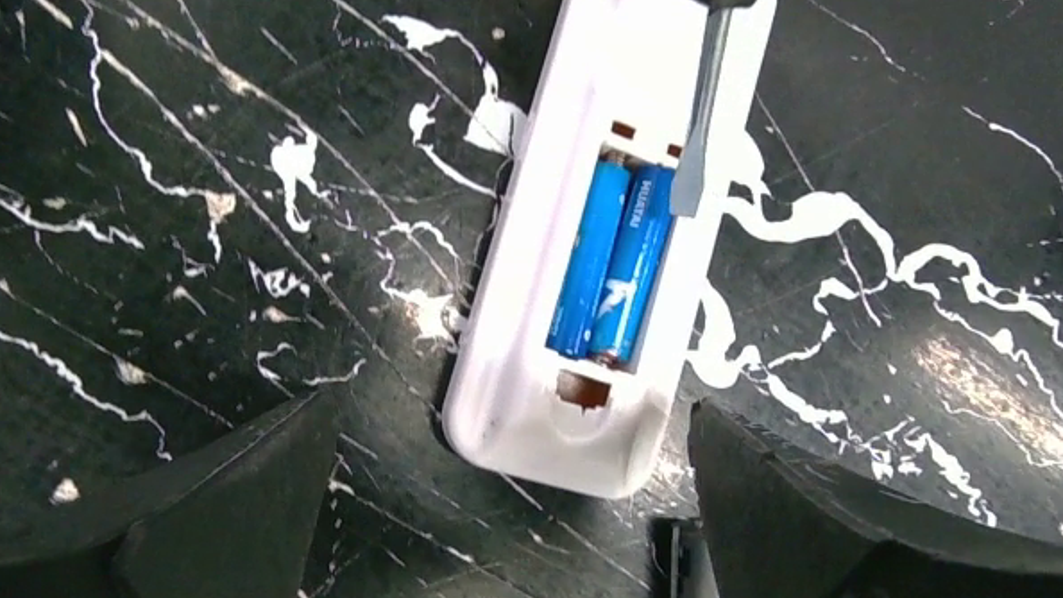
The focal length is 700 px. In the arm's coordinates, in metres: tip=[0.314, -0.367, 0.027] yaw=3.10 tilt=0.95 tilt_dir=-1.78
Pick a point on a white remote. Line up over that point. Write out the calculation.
White remote: pixel (568, 67)
Going straight down, the gripper lands at: (507, 413)
Error right in the image ≈ 0.011 m
Error up in the image ≈ 0.075 m
Image right, in the arm's axes = (cos(yaw), sin(yaw)) = (cos(3.10), sin(3.10)) = (-0.999, 0.042)
Image up, in the arm's axes = (-sin(yaw), cos(yaw)) = (-0.042, -0.999)
Move = error right · image right + error up · image up = 0.011 · (-0.999, 0.042) + 0.075 · (-0.042, -0.999) = (-0.014, -0.074) m
New position = tip + move = (0.314, -0.367) + (-0.014, -0.074) = (0.300, -0.441) m
Distance to move = √((-0.014)² + (-0.074)²) = 0.075 m
Lined up already (within 0.02 m)? 0.075 ≥ 0.02, so no
